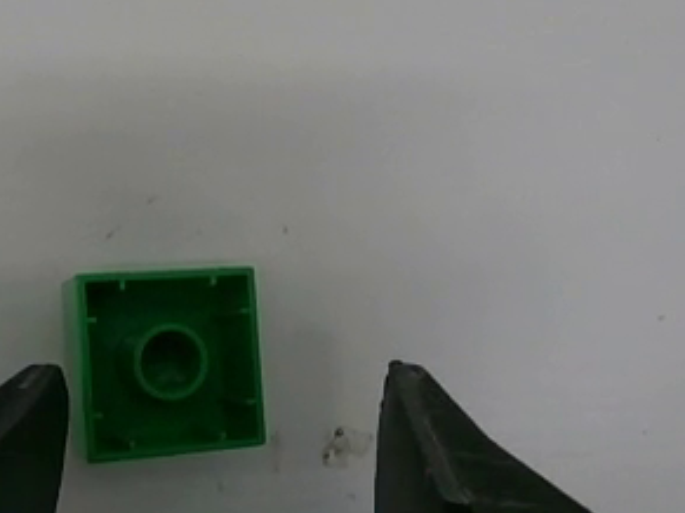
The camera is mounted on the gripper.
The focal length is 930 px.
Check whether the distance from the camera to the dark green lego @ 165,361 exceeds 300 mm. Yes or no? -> no
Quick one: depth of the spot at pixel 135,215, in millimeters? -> 178
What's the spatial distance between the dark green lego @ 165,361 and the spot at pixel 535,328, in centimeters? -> 9.0
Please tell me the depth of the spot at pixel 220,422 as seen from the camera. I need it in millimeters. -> 168
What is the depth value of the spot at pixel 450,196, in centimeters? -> 20.8
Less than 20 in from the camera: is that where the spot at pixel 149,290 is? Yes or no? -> yes
